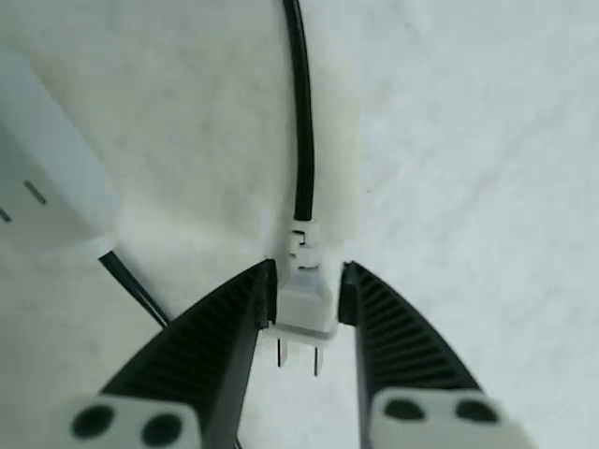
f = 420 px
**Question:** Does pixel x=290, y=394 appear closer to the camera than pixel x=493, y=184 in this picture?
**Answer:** no

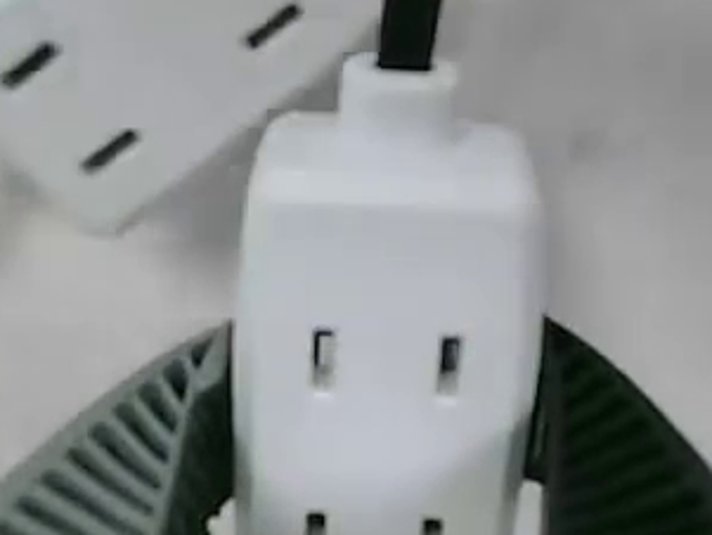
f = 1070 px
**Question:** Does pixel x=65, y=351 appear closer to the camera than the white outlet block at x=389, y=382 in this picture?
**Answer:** no

